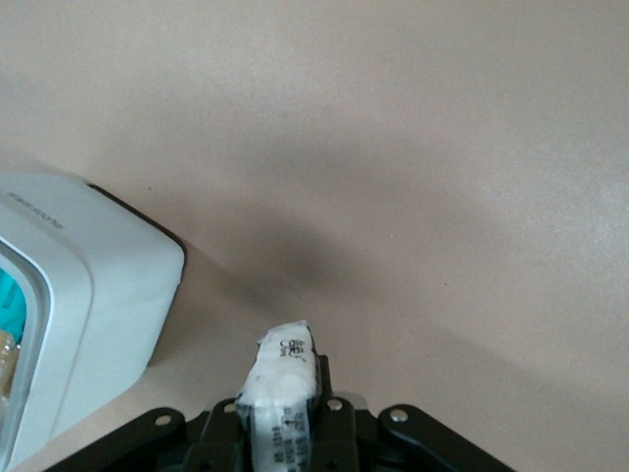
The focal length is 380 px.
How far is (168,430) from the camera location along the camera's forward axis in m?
0.105

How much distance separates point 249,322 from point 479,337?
162 millimetres

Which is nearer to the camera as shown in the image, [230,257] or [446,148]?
[446,148]

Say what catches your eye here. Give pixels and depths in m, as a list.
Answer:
- white crumpled wrapper (283, 373): 0.116 m

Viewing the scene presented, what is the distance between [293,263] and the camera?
27.2cm

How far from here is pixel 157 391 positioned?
1.091ft

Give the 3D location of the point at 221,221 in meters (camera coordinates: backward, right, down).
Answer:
(-0.287, -0.072, -0.012)

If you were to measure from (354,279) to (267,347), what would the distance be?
13.3cm

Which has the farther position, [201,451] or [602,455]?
[602,455]

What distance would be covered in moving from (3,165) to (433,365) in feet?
1.376

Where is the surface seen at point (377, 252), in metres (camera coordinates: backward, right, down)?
(-0.250, 0.040, 0.010)

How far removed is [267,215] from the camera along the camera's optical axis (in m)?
0.273

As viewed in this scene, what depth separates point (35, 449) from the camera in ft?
0.779

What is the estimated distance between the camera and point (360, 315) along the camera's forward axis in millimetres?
260

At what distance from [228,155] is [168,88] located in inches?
2.86

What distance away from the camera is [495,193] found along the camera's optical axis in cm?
22.2

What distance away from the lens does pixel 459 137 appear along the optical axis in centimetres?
22.4

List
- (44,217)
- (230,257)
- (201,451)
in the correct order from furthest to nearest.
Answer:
(230,257)
(44,217)
(201,451)
